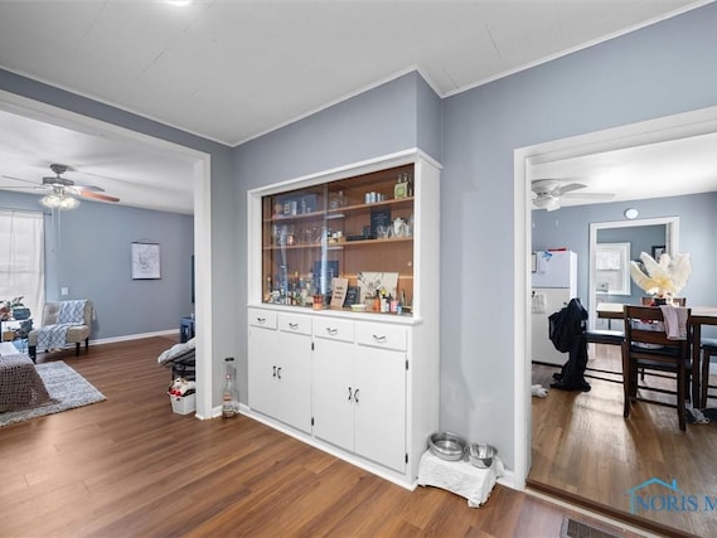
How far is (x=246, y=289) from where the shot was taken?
3302 mm

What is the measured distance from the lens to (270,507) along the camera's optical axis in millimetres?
1973

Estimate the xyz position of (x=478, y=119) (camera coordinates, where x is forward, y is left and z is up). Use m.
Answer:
(2.26, -0.82, 1.03)

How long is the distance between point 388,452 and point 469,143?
2.19 m

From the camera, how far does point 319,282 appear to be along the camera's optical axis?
3057 millimetres

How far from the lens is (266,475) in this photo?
227cm

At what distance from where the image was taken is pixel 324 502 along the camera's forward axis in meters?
2.01

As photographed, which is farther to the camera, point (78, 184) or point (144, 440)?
point (78, 184)

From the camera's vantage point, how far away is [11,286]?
17.7 ft

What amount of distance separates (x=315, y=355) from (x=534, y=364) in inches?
155

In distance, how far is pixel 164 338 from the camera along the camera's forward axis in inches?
268

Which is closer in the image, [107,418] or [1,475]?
[1,475]

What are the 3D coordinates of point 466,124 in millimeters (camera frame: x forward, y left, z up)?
(2307, -761, 1016)

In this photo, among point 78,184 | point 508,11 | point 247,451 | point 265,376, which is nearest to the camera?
point 508,11

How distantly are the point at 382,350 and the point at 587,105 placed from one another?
1.93 metres

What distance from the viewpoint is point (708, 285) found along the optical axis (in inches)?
191

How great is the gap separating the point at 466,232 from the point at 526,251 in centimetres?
39

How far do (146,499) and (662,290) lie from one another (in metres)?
4.82

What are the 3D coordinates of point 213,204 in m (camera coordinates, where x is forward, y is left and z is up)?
(3.27, 1.43, 0.64)

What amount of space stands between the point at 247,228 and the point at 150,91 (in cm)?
131

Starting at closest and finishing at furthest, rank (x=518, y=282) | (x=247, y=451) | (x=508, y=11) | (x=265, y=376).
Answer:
(x=508, y=11)
(x=518, y=282)
(x=247, y=451)
(x=265, y=376)

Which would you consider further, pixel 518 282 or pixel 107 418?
pixel 107 418

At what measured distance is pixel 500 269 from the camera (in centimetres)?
216
